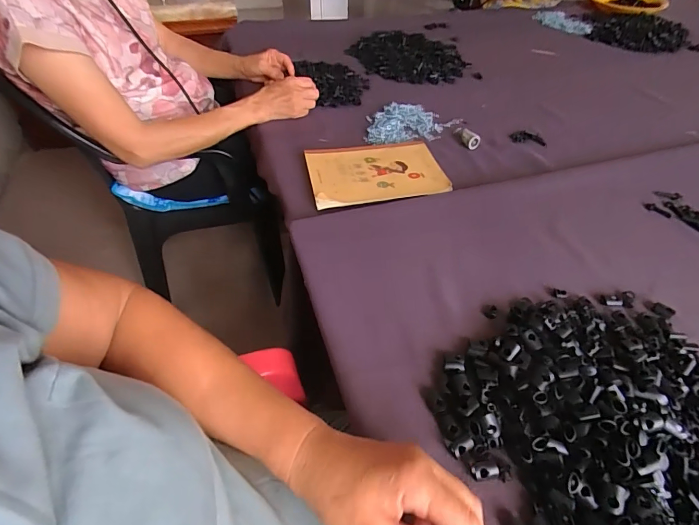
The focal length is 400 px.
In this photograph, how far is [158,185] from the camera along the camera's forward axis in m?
0.847

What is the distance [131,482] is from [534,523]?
282 millimetres

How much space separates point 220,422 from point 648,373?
37.5 centimetres

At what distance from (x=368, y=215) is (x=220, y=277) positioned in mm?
992

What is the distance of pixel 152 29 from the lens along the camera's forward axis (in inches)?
30.48

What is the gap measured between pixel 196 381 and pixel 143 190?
70.2cm

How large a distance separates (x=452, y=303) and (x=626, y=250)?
0.262 meters

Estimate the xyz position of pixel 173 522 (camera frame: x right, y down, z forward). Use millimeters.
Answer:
(-79, 118, 184)

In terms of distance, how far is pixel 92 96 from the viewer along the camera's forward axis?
61.0cm

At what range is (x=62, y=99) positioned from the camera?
613mm

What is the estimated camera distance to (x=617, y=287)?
1.542 feet

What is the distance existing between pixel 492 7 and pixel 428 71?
0.706 m

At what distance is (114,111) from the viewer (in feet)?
2.091

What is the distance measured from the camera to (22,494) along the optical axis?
0.154 metres

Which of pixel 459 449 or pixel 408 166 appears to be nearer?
pixel 459 449

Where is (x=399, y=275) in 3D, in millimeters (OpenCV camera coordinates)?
(59, 16, 472)

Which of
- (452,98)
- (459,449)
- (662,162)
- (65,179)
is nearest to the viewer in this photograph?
(459,449)

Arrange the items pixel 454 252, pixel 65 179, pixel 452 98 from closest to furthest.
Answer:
pixel 454 252, pixel 452 98, pixel 65 179

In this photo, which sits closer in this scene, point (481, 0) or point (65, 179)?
point (481, 0)

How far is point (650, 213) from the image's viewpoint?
571 mm

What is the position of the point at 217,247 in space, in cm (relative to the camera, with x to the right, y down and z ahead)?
(-44.4, -5.2, 135.8)

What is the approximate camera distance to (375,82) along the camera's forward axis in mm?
915

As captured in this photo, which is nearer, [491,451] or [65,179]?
[491,451]
